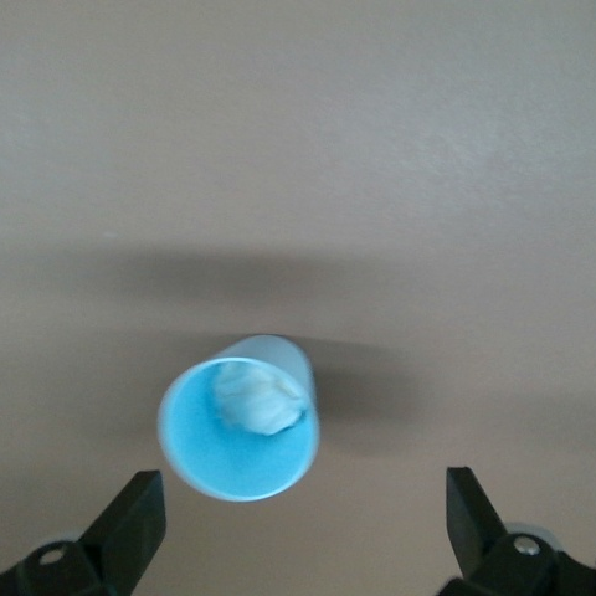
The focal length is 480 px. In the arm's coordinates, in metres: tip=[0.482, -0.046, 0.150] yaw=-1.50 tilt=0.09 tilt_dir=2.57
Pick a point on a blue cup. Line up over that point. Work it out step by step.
Blue cup: pixel (224, 460)
Where the gripper would land: (331, 349)
Error right in the picture: about -0.059 m
Error up in the picture: about -0.050 m
Picture right, in the arm's axes = (cos(yaw), sin(yaw)) = (cos(-1.50), sin(-1.50)) = (0.071, -0.997)
Picture up, in the arm's axes = (-sin(yaw), cos(yaw)) = (0.997, 0.071)
Move = error right * picture right + error up * picture up = -0.059 * (0.071, -0.997) + (-0.050) * (0.997, 0.071) = (-0.054, 0.055) m
New position = tip + move = (0.482, -0.046) + (-0.054, 0.055) = (0.428, 0.009) m
Length of the move = sqrt((-0.054)^2 + 0.055^2) = 0.077 m
Already lined up (within 0.02 m)? 0.077 >= 0.02, so no
